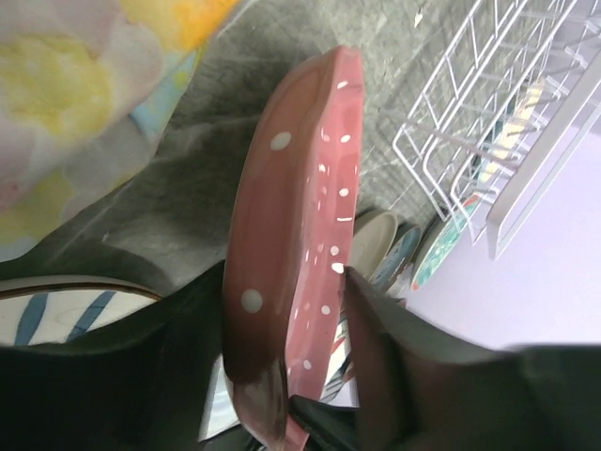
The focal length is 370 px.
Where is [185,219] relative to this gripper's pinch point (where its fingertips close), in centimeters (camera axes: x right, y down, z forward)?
(-5.3, -2.2, 4.1)

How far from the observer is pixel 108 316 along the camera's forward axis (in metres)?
0.172

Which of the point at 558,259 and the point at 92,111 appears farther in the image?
the point at 558,259

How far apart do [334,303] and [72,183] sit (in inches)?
7.02

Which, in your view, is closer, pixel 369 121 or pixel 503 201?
pixel 503 201

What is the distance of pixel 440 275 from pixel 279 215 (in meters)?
0.779

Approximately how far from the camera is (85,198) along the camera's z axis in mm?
117

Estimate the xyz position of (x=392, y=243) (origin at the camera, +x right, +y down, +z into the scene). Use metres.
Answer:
(0.120, 0.020, 0.474)

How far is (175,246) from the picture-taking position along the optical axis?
196 millimetres

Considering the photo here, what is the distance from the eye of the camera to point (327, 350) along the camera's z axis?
242mm

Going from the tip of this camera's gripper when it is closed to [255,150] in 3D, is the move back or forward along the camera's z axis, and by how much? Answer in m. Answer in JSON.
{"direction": "back", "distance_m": 0.032}

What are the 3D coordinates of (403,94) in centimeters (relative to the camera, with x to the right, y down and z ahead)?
(8.5, -10.8, 29.7)

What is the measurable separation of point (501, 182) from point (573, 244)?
0.181 meters

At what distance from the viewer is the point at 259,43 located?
165 millimetres

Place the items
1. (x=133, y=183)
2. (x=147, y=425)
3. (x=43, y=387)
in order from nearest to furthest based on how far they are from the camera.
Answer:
(x=43, y=387)
(x=147, y=425)
(x=133, y=183)

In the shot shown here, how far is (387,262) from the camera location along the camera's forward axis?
0.519m

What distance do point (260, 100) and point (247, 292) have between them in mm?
116

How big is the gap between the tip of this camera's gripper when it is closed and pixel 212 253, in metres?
0.087

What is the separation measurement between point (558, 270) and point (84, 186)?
84.1 cm

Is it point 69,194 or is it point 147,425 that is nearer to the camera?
point 147,425

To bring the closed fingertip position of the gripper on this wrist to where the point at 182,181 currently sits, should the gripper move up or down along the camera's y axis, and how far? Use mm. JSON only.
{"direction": "up", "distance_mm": 40}

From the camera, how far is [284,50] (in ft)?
0.586

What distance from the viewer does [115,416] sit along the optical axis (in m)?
0.061

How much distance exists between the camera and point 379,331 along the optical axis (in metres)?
0.083

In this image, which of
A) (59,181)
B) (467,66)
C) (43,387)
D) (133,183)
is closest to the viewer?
(43,387)

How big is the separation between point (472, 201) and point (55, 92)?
70.3 centimetres

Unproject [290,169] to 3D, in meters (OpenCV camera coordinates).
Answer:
(-0.002, -0.017, 0.106)
